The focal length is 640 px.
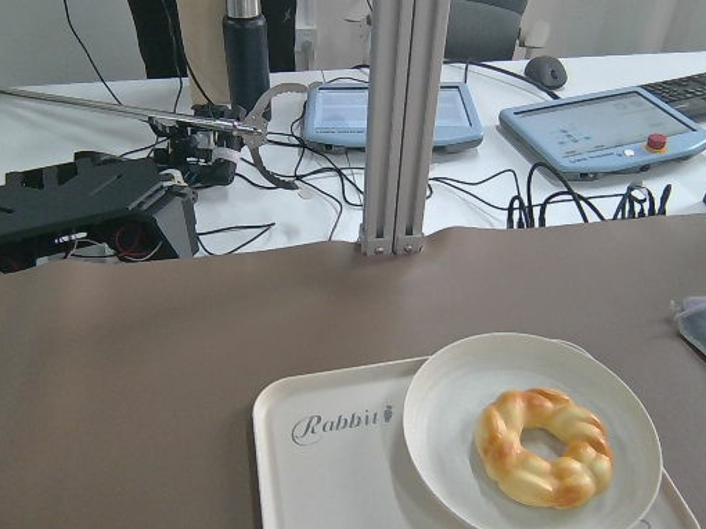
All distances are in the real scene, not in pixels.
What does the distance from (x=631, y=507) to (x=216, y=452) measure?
12.53 inches

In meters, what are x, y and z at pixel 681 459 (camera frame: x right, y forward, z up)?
(0.267, 0.520, -0.158)

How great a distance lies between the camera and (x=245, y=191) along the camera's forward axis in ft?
3.228

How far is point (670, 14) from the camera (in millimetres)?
2397

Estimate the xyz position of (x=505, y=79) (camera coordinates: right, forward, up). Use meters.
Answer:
(0.310, 1.301, 0.375)

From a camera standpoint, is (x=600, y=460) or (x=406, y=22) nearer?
(x=600, y=460)

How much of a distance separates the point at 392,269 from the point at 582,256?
21.4 cm

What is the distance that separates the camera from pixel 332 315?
2.086ft

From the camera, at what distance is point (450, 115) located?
1120mm

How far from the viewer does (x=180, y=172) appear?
95.7 centimetres

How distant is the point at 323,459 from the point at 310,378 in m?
0.076

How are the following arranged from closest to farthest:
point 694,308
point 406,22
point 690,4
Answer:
point 406,22, point 694,308, point 690,4

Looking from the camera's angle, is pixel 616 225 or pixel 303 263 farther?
pixel 616 225

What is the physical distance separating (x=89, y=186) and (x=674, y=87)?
3.503 feet

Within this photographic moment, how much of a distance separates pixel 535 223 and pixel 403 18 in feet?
1.303

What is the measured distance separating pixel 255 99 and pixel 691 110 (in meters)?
0.791

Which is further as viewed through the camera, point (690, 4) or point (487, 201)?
point (690, 4)

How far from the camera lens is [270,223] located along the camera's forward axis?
0.922 meters

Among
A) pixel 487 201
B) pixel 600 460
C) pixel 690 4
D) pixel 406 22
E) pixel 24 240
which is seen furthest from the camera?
pixel 690 4

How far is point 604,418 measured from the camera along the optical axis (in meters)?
0.542

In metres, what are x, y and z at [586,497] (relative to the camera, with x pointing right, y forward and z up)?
(0.169, 0.466, -0.169)

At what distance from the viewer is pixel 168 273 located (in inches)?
26.68

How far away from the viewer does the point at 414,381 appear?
21.13 inches
